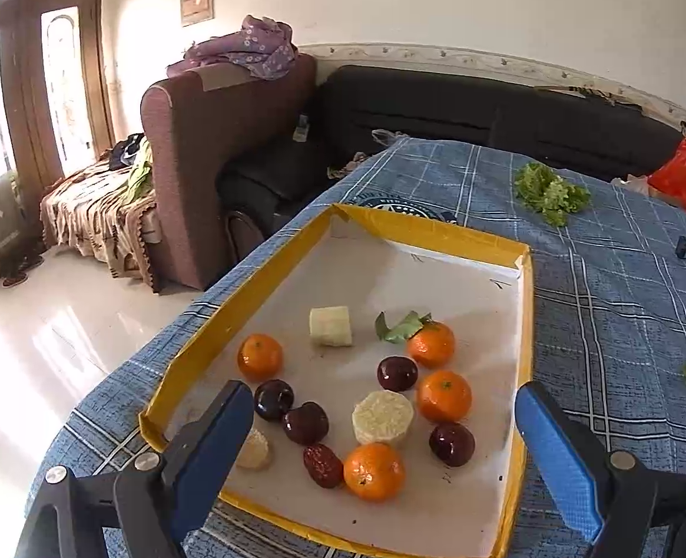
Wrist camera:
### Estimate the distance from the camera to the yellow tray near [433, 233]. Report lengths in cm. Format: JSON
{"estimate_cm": 38.9}

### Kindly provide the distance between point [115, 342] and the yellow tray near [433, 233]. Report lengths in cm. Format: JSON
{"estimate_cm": 152.1}

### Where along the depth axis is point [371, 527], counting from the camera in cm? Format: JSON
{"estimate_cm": 17.7}

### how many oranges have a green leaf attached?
Just one

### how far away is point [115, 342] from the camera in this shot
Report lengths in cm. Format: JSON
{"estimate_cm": 136.4}

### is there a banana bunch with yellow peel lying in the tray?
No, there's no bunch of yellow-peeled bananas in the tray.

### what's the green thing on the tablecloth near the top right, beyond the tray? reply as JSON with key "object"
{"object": "leafy lettuce"}

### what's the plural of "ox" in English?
oxen

